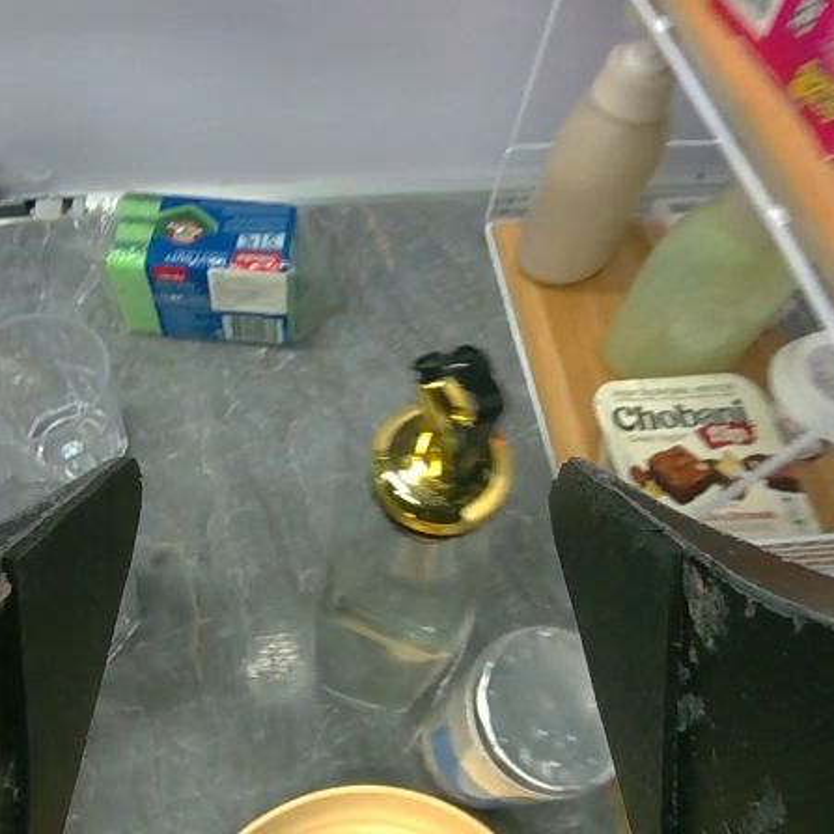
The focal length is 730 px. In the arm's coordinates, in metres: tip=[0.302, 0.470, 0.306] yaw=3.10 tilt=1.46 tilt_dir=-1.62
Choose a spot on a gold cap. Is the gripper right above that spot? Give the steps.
Gold cap: pixel (441, 461)
Spot straight below the gripper: (301, 714)
Gap right in the picture ≈ 0.024 m
Gap up in the picture ≈ 0.013 m
Picture right, in the arm's axes = (cos(yaw), sin(yaw)) = (cos(3.10), sin(3.10)) = (-0.999, 0.042)
Picture up, in the arm's axes = (-sin(yaw), cos(yaw)) = (-0.042, -0.999)
Move = gap right · picture right + gap up · picture up = 0.024 · (-0.999, 0.042) + 0.013 · (-0.042, -0.999) = (-0.025, -0.012) m
Target = tip + move = (0.302, 0.470) + (-0.025, -0.012) = (0.277, 0.458) m
Distance to move = √((-0.025)² + (-0.012)²) = 0.028 m
Lined up (within 0.02 m)? 0.028 ≥ 0.02, so no
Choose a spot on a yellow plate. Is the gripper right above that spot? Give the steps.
Yellow plate: pixel (366, 806)
Spot straight below the gripper: (301, 714)
Gap right in the picture ≈ 0.031 m
Gap up in the picture ≈ -0.045 m
Picture right, in the arm's axes = (cos(yaw), sin(yaw)) = (cos(3.10), sin(3.10)) = (-0.999, 0.042)
Picture up, in the arm's axes = (-sin(yaw), cos(yaw)) = (-0.042, -0.999)
Move = gap right · picture right + gap up · picture up = 0.031 · (-0.999, 0.042) + (-0.045) · (-0.042, -0.999) = (-0.029, 0.046) m
Target = tip + move = (0.302, 0.470) + (-0.029, 0.046) = (0.273, 0.516) m
Distance to move = √((-0.029)² + 0.046²) = 0.054 m
Lined up (within 0.02 m)? 0.054 ≥ 0.02, so no
